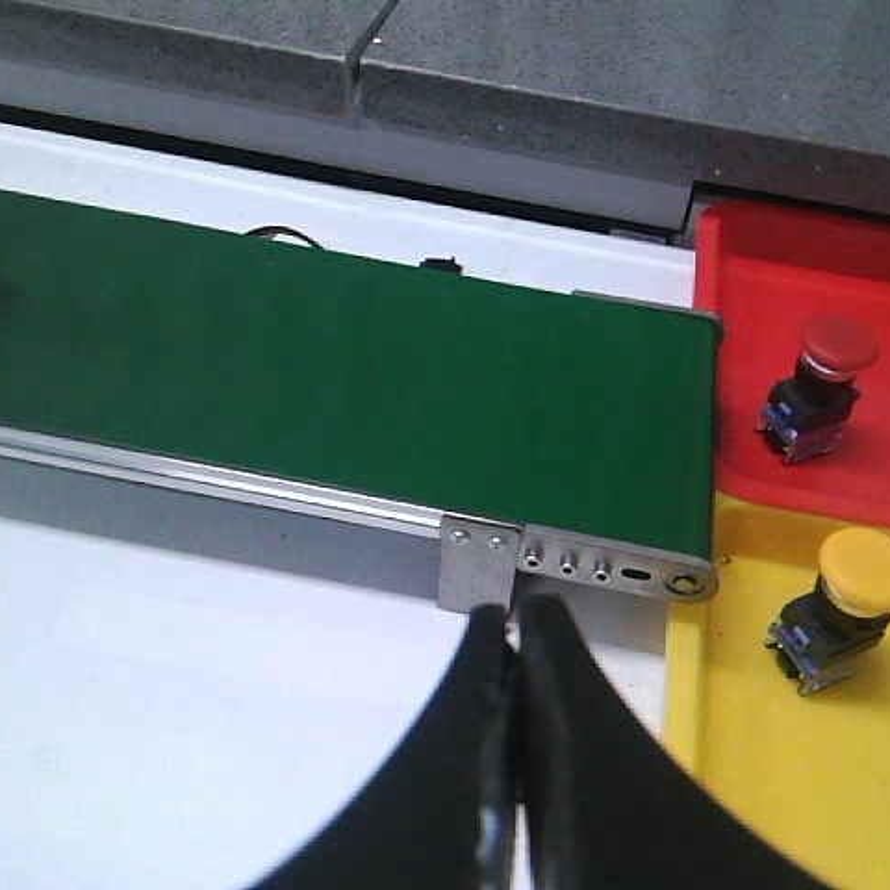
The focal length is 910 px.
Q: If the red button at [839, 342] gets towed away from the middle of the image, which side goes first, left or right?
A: Right
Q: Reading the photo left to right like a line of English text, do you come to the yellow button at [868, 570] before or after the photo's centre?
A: After
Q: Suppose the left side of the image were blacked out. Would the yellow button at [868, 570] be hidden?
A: No
